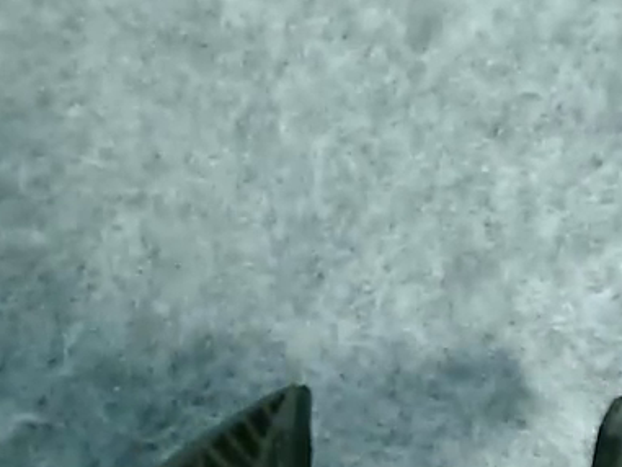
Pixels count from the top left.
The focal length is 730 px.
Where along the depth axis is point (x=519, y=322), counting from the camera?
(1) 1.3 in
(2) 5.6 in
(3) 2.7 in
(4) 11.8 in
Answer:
(2) 5.6 in
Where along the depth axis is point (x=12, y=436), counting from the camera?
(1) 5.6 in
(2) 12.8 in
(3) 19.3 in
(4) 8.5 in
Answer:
(1) 5.6 in
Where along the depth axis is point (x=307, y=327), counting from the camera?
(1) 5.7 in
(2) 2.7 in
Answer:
(1) 5.7 in
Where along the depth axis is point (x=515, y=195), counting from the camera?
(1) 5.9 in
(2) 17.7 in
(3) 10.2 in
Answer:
(1) 5.9 in
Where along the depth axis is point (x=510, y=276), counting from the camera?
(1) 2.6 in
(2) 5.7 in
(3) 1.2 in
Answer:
(2) 5.7 in
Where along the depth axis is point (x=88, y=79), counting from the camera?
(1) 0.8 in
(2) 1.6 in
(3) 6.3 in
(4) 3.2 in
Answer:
(3) 6.3 in
